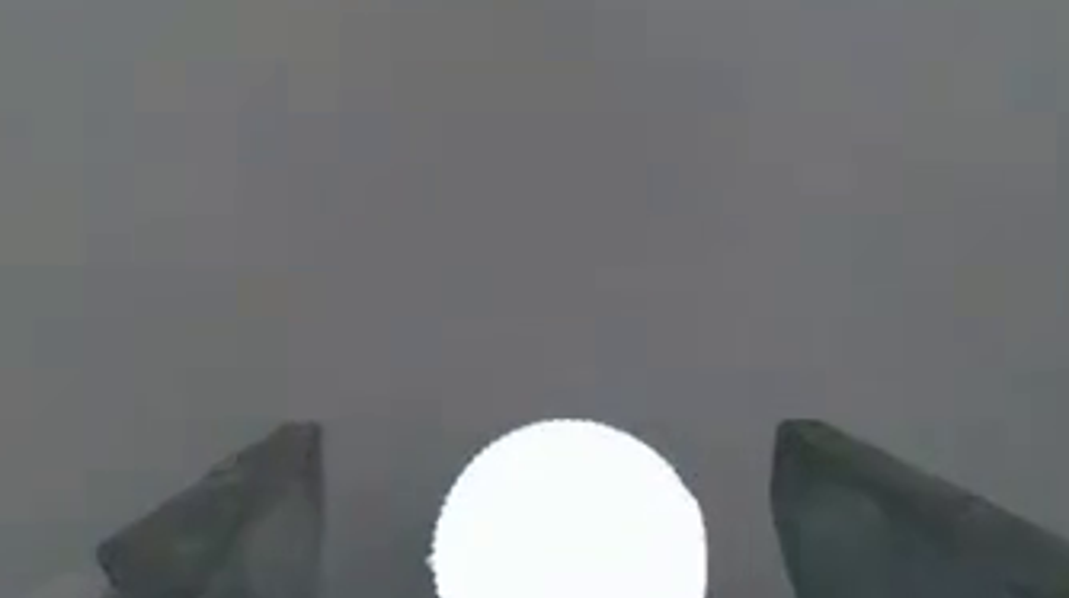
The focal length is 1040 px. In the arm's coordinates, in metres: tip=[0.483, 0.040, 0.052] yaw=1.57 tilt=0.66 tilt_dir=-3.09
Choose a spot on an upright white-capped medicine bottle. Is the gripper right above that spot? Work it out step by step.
Upright white-capped medicine bottle: at (574, 558)
Going straight down, the gripper lands at: (528, 507)
Error right in the picture ≈ 0.001 m
Error up in the picture ≈ -0.010 m
Picture right, in the arm's axes = (cos(yaw), sin(yaw)) = (cos(1.57), sin(1.57)) = (0.001, 1.000)
Picture up, in the arm's axes = (-sin(yaw), cos(yaw)) = (-1.000, 0.001)
Move = error right × picture right + error up × picture up = 0.001 × (0.001, 1.000) + (-0.010) × (-1.000, 0.001) = (0.010, 0.001) m
Target = tip + move = (0.483, 0.040) + (0.010, 0.001) = (0.493, 0.041) m
Distance to move = √(0.010² + 0.001²) = 0.010 m
Lined up (within 0.02 m)? 0.010 < 0.02, so yes
